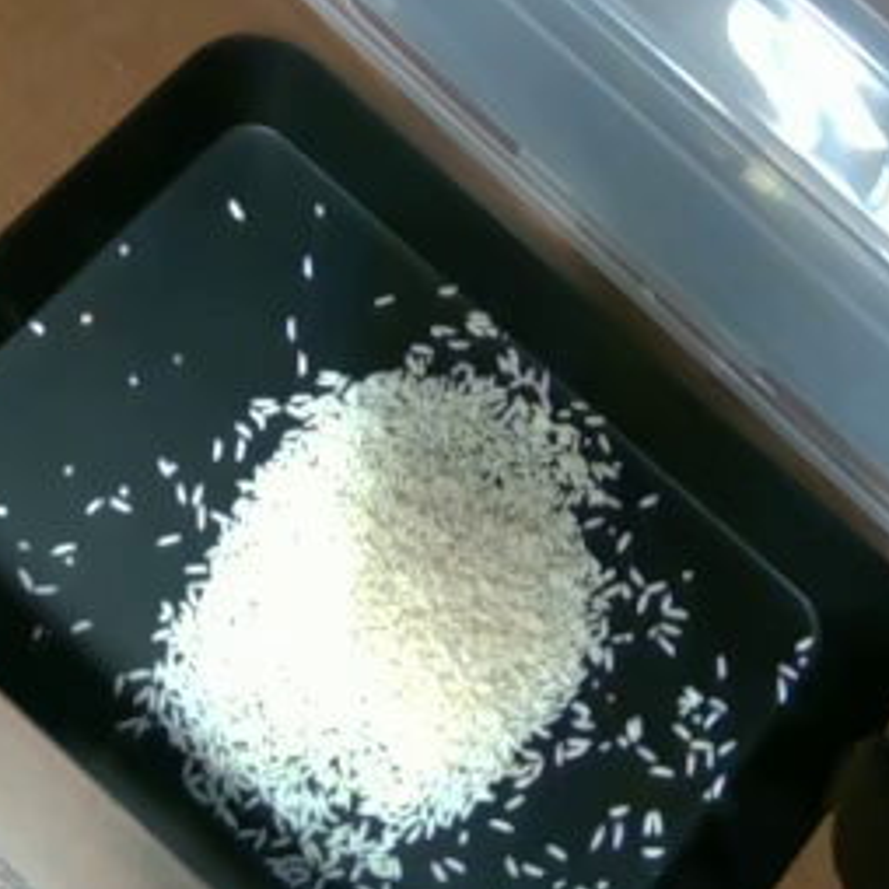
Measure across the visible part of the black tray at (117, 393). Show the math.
Physical size ≈ 20.2 cm
Opposite edges: (148, 825), (607, 315)
Apparent size = √((607 − 148)² + (825 − 315)²) = 686 px
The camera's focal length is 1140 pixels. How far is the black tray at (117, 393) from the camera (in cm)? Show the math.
Distance = focal length × physical size / apparent size = 1140 × 20.2 / 686 = 33.6 cm
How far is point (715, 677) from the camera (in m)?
0.344
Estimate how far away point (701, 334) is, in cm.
36.5
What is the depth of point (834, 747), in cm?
33.8
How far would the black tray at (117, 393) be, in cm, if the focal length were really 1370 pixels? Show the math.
Distance = focal length × physical size / apparent size = 1370 × 20.2 / 686 = 40.3 cm
